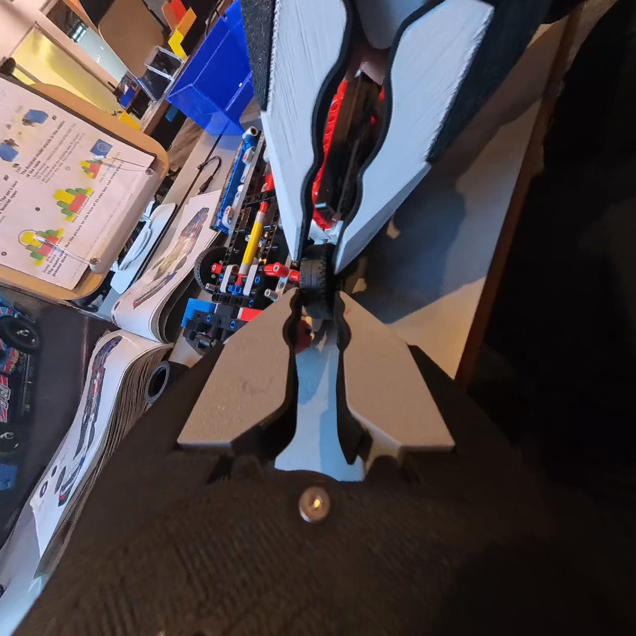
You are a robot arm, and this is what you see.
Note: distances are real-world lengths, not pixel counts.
Give me the direct distance from point column 534, row 620 to point column 611, row 43.
37.1 cm

From the camera, how far is point column 228, row 335?
17.9 cm

Guess how far point column 611, row 43 is from the lens.
21.0 cm

Measure how far point column 75, row 433 and point column 242, row 220 are from each other.
39.5 cm

